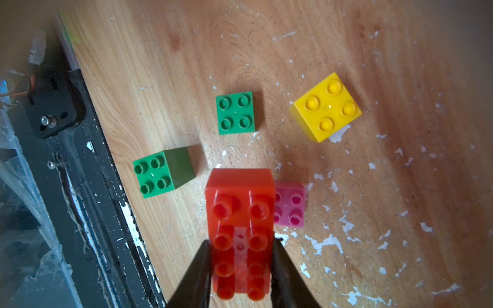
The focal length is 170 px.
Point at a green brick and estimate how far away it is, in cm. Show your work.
Position in the image: (163, 170)
Opposite edges: (158, 152), (170, 190)
Span in pixels = √((170 - 158)² + (190 - 152)²) = 40 px
True span ≈ 3.1 cm
Distance from the camera = focal length × true span / span in pixels = 170 × 3.1 / 40 = 13.2 cm
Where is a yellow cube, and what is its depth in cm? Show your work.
Position in the image: (326, 109)
Opposite edges: (310, 89), (338, 129)
Span in pixels = √((338 - 310)² + (129 - 89)²) = 49 px
True span ≈ 3.1 cm
Distance from the camera = focal length × true span / span in pixels = 170 × 3.1 / 49 = 10.8 cm
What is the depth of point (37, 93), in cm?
19.9
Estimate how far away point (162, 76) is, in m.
0.175
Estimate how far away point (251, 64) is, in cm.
15.8
